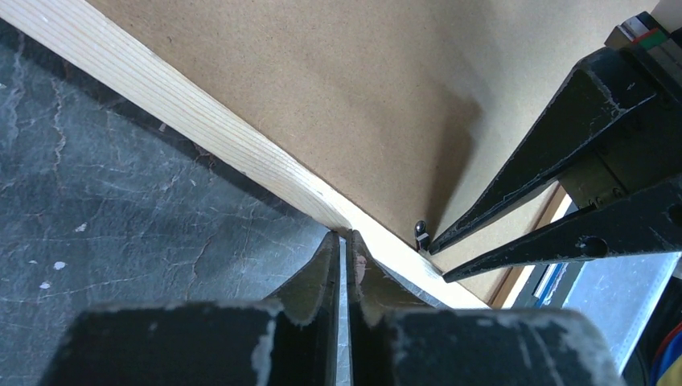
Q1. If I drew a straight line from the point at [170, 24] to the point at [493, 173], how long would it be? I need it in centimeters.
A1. 18.7 centimeters

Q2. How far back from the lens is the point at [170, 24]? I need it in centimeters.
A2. 10.0 centimeters

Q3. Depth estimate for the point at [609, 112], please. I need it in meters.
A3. 0.105 meters

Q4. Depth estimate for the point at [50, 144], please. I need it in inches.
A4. 4.0 inches

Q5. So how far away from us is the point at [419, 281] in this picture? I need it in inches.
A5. 7.4 inches

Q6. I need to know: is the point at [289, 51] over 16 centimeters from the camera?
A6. no

